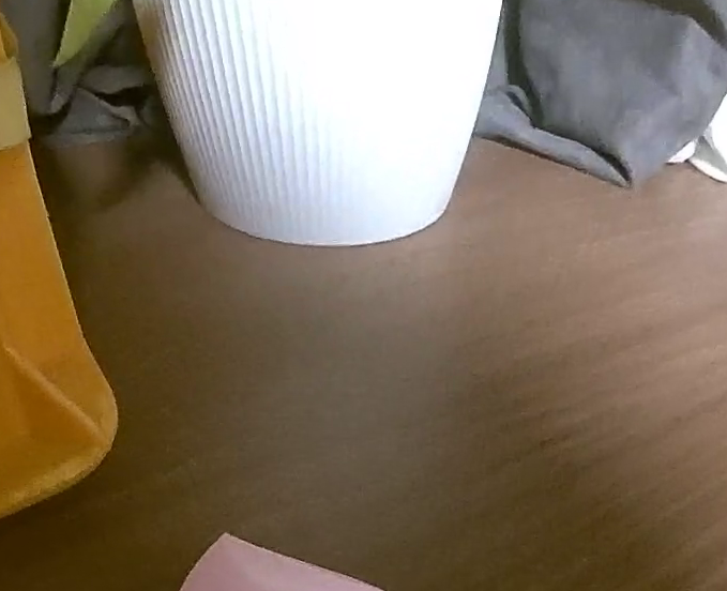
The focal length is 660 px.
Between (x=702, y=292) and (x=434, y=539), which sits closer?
(x=434, y=539)

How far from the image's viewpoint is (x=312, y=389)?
0.177 m

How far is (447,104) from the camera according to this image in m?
0.218

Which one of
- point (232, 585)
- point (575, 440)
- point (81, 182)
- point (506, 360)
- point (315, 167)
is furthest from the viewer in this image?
point (81, 182)

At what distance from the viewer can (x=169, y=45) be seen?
196 millimetres

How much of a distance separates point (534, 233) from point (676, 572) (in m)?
0.147

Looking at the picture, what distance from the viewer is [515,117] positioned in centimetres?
33.0

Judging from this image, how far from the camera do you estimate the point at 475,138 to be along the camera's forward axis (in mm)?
331

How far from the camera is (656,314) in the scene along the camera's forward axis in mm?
223

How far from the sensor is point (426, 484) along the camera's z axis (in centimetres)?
15.4

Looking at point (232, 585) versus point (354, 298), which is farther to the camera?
point (354, 298)

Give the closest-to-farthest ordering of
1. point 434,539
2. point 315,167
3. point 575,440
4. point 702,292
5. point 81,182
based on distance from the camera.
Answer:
point 434,539 → point 575,440 → point 315,167 → point 702,292 → point 81,182

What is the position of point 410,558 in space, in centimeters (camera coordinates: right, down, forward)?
(1.2, 5.6, 13.7)

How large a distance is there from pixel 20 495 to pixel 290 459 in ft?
0.212

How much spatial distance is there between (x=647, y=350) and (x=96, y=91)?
0.923 feet

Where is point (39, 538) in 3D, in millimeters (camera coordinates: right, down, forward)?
(-73, 54, 130)

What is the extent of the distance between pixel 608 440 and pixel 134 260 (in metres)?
0.165

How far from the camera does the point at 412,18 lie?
0.616 ft

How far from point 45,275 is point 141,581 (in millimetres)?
72

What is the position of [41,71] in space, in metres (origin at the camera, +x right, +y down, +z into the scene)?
(-0.147, -0.119, 0.285)

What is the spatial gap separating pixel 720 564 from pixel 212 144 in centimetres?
20.0

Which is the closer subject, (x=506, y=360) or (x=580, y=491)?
(x=580, y=491)

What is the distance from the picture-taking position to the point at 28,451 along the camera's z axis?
12.9 cm
